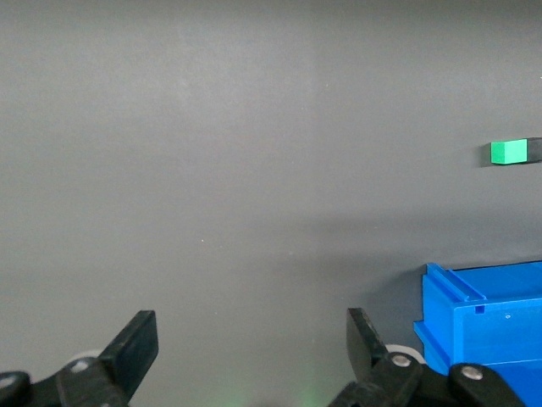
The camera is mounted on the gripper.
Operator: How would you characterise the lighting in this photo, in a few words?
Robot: Somewhat dim, with soft shadows.
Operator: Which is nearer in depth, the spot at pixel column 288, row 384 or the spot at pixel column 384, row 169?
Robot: the spot at pixel column 384, row 169
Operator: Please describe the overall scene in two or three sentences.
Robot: The photo looks onto a plain grey surface that is mostly empty. A blue plastic container stands at the right, and a small block with a green face and a dark section lies above it near the edge. Two black gripper fingers extend into view from the bottom.
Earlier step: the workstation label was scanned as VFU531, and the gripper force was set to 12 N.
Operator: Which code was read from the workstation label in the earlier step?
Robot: The workstation label was scanned as VFU531.
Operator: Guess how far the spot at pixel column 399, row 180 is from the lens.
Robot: 0.561 m
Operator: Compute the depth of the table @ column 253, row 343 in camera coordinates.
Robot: 0.632 m
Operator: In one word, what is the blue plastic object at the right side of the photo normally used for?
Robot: Storage
